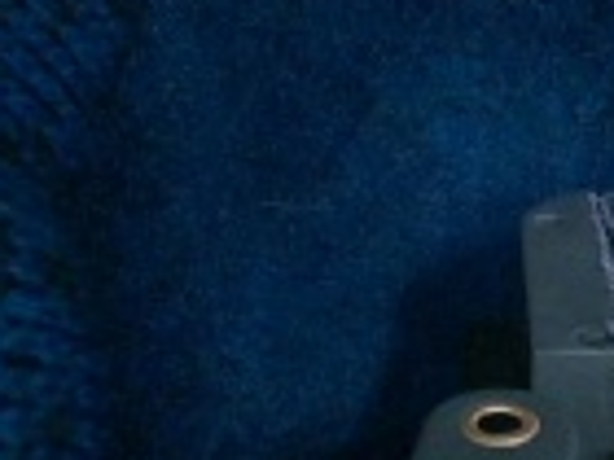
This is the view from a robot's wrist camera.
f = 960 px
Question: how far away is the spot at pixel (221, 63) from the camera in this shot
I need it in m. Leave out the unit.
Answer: 0.117

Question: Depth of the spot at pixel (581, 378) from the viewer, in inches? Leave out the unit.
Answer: 2.9

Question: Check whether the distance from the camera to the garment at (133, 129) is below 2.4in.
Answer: No

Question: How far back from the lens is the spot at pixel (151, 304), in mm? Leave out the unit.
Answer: 105

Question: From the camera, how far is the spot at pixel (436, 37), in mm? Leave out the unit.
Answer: 118

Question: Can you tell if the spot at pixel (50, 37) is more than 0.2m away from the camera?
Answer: No

